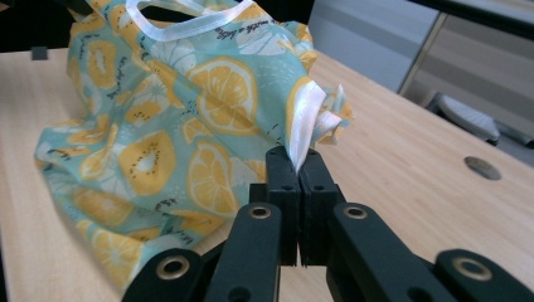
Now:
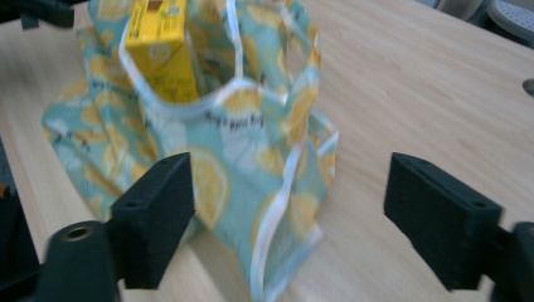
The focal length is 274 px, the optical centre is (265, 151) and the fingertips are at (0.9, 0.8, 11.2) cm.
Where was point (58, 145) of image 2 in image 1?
[48, 173]
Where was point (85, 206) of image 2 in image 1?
[68, 236]
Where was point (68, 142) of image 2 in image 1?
[57, 168]
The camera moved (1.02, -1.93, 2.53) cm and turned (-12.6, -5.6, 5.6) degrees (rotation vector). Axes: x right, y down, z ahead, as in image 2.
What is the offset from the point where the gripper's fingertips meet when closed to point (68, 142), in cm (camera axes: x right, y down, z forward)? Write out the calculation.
Match in image 1: (57, 168)
Lens distortion: small
With the camera's turn undone = (57, 168) rotated by (12.6, 5.6, -5.6) degrees = (96, 126)
Shift in x = 96 - 68 = 28 px
Pixels from centre = 96 - 265 = -169 px
Depth = (focal length * move right - pixels from centre * move ahead) / shift = (274 * 1.02 - (-169) * 2.53) / 28 = (279.48 - (-427.57)) / 28 = 707.05 / 28 = 25.3 cm
Right of the camera: about -18.4 cm
Down from the camera: about -0.8 cm
From the fingertips = (right, down, depth) - fingertips = (-18.4, -0.8, 25.3) - (0.9, 0.8, 11.2) = (-19.3, -1.6, 14.1) cm
Would closing now pinch that exact spot? no
